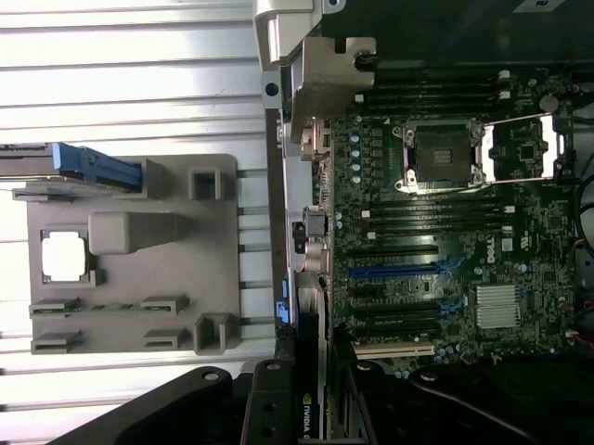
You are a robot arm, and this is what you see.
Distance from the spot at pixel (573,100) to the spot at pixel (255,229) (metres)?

Around 0.363 metres, point to point.

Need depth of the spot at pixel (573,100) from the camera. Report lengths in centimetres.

38.1 centimetres.

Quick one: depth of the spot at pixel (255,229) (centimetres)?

Looks like 39.4 centimetres.

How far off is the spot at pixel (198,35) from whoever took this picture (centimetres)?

38.4 centimetres from the camera.

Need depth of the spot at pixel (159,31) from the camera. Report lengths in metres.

Approximately 0.384 metres.

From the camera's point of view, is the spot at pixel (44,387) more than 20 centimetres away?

yes

